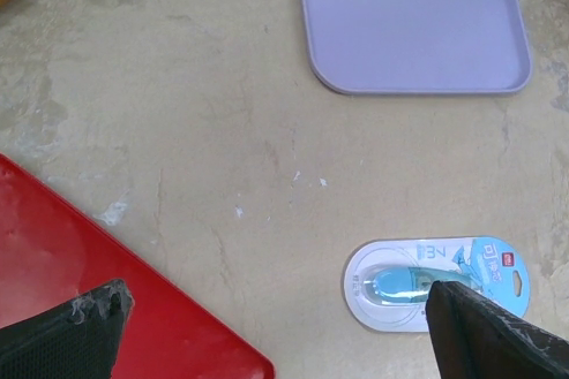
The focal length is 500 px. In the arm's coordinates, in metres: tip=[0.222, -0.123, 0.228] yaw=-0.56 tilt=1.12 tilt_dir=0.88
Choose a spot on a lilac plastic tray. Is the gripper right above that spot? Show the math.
Lilac plastic tray: pixel (417, 32)
Spot straight below the gripper: (221, 321)
Gap right in the image ≈ 0.160 m
Gap up in the image ≈ 0.256 m
Image right, in the arm's axes = (cos(yaw), sin(yaw)) = (cos(-0.56), sin(-0.56)) = (0.847, -0.531)
Image up, in the arm's axes = (-sin(yaw), cos(yaw)) = (0.531, 0.847)
Move = gap right × image right + gap up × image up = 0.160 × (0.847, -0.531) + 0.256 × (0.531, 0.847) = (0.271, 0.132) m
Goal = tip + move = (0.222, -0.123) + (0.271, 0.132) = (0.493, 0.009) m
Length of the move = √(0.271² + 0.132²) = 0.301 m
Lined up (within 0.02 m)? 0.301 ≥ 0.02, so no
